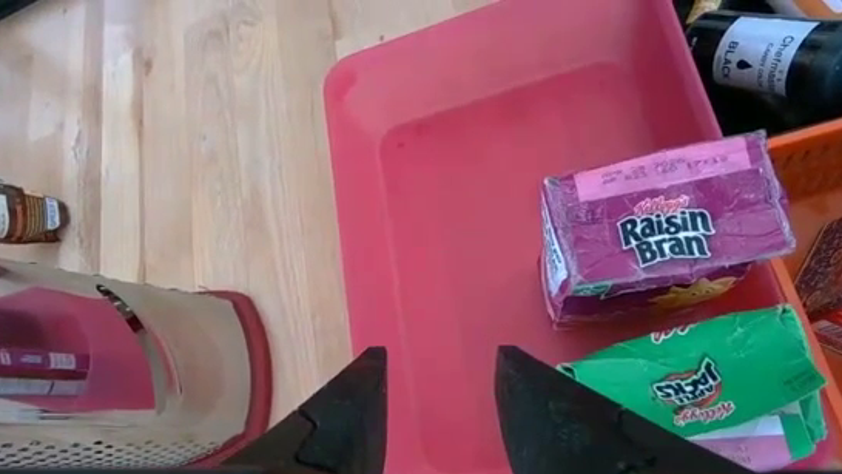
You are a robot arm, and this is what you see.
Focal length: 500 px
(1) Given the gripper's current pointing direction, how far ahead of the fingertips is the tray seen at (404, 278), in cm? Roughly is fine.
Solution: 21
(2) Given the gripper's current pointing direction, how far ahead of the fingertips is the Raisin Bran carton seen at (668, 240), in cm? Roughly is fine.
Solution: 6
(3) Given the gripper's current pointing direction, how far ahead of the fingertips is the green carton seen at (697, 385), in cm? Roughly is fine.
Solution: 4
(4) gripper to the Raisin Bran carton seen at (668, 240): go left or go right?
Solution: right
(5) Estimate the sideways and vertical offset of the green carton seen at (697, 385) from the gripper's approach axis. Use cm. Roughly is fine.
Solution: right by 8, down by 3
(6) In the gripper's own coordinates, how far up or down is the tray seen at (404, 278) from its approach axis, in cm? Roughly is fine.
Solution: down by 6
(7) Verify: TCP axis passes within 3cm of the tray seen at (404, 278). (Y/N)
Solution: N.
